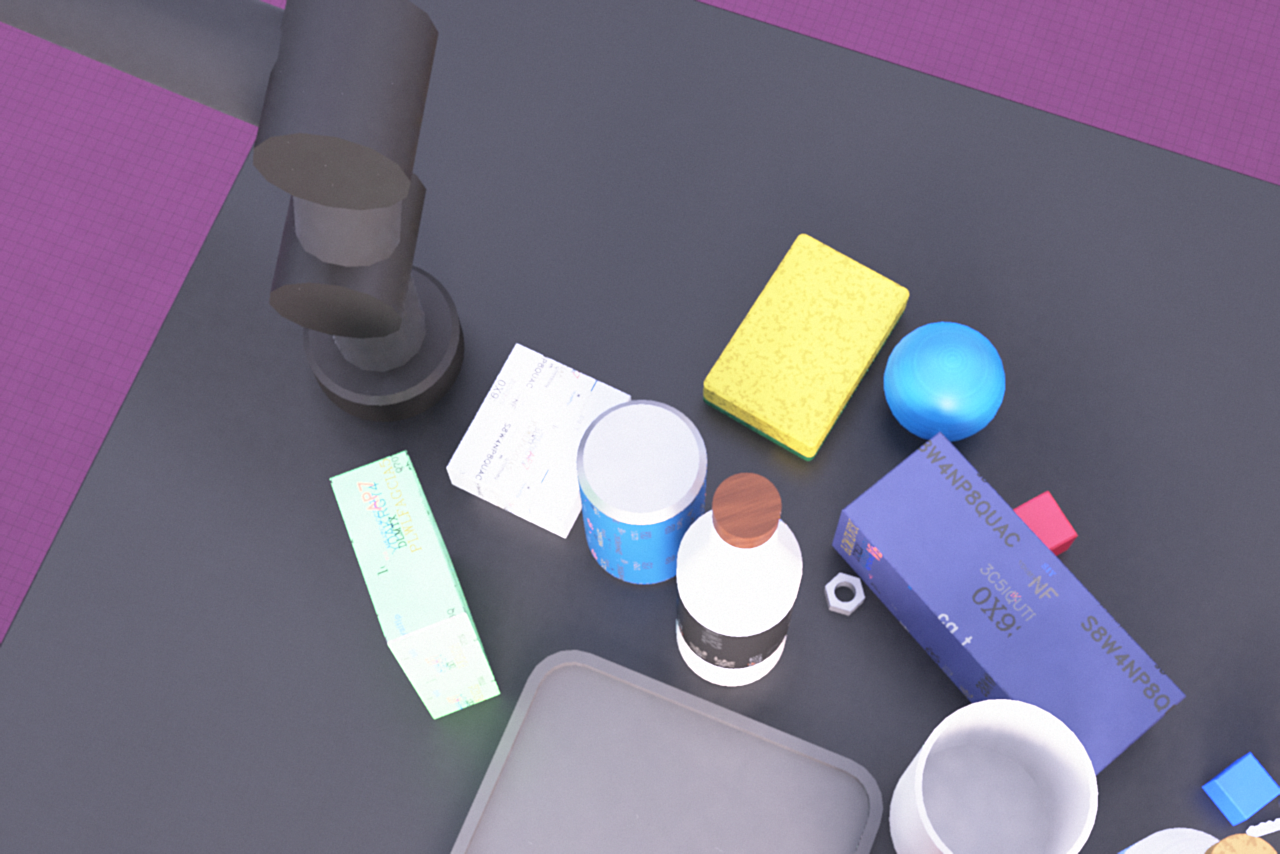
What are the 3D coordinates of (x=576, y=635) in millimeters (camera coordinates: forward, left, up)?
(1024, 35, -115)

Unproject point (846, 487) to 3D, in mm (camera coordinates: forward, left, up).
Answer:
(1051, -117, -34)

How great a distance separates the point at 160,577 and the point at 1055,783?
1.638 feet

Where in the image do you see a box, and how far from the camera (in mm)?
(999, 602), 958 mm

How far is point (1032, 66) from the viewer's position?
6.743 ft

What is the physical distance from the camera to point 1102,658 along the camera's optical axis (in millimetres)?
947

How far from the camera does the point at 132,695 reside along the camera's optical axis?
1017mm

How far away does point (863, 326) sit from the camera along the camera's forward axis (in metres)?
1.05

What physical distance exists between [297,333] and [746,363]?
10.43 inches

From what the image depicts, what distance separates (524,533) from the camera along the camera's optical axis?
1045 millimetres

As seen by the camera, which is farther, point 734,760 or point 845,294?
point 845,294

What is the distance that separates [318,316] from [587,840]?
0.31 meters

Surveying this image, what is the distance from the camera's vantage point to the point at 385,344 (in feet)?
3.31

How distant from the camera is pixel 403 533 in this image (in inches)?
33.91

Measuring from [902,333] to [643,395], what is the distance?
0.511ft

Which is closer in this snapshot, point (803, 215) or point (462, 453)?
point (462, 453)

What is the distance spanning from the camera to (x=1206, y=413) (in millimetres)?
1063

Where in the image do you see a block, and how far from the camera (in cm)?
[1242, 789], 96.5 cm

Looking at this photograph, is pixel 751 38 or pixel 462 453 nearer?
pixel 462 453
